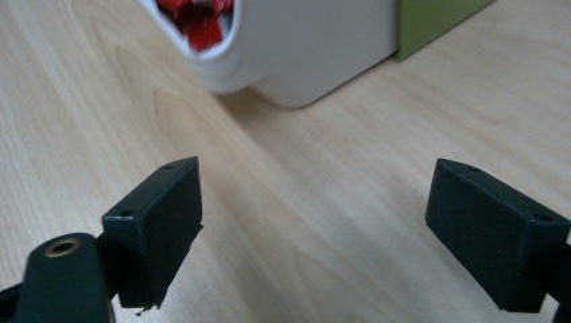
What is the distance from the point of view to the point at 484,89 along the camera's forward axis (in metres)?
0.173

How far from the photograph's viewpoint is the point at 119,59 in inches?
7.74

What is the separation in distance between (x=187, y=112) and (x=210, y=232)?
0.075m

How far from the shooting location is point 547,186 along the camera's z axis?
0.451ft

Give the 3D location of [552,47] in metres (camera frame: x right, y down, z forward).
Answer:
(0.178, -0.075, 0.194)

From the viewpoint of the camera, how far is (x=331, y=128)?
0.159 metres

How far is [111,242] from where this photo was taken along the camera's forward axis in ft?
0.206

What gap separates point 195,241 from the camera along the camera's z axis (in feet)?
0.414

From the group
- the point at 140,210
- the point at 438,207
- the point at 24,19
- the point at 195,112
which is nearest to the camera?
the point at 140,210

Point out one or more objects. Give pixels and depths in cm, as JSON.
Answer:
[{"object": "red bars", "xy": [204, 27], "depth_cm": 10.5}, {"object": "green lid", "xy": [437, 20], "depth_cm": 17.9}, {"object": "white box", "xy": [303, 46], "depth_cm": 12.9}]

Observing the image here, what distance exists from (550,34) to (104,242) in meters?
0.283

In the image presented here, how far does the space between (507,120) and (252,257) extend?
0.506 feet

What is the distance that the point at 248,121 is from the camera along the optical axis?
16.3 centimetres

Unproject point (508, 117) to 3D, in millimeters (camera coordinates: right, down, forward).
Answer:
(124, -24, 161)

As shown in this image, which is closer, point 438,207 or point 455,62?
point 438,207

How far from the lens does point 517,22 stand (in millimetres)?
210

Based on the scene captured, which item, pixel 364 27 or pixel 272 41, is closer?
pixel 272 41

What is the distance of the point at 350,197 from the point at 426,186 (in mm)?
37
